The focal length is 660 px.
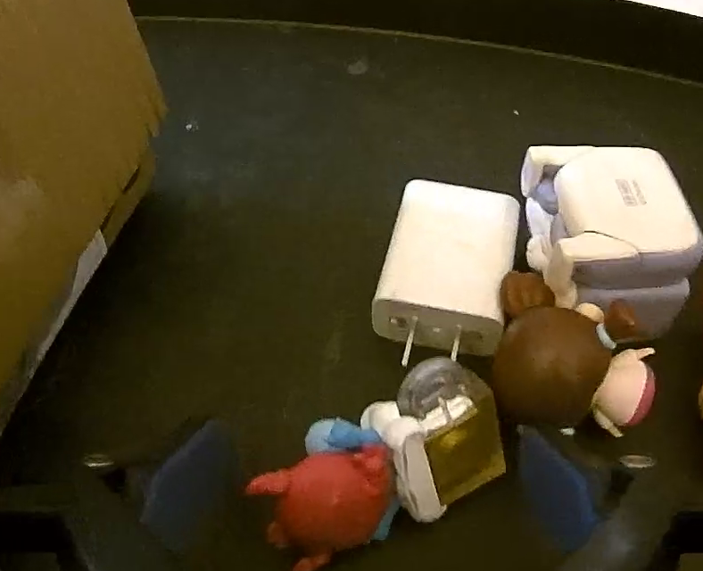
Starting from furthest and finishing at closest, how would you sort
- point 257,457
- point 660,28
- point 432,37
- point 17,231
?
1. point 432,37
2. point 660,28
3. point 257,457
4. point 17,231

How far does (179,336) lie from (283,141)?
89 millimetres

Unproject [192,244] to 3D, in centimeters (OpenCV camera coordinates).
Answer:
(-5.2, -1.3, 21.3)

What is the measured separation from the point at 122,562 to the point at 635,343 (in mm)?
155

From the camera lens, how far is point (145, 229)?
218 millimetres

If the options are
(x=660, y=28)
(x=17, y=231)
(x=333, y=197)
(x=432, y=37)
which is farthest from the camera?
(x=432, y=37)

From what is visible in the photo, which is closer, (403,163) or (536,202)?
(536,202)

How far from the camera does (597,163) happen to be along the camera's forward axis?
16.9 cm

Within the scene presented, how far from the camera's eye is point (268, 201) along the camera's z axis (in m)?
0.223

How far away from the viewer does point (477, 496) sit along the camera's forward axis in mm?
155

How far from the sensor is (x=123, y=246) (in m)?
0.214

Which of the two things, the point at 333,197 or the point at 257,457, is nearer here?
the point at 257,457

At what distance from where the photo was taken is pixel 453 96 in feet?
0.837

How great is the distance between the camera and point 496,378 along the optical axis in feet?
0.514

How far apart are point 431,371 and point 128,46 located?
12.1 centimetres

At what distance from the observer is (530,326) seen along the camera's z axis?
0.514ft

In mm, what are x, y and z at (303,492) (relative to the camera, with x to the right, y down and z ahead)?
(-10, 43, 134)

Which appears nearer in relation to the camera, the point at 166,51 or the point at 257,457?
the point at 257,457

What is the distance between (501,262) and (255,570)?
103 millimetres

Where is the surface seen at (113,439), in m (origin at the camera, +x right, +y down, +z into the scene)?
(-0.065, 0.042, 0.170)

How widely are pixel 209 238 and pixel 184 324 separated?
0.111 ft

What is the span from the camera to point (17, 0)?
12.8cm

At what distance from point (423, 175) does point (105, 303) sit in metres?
0.115
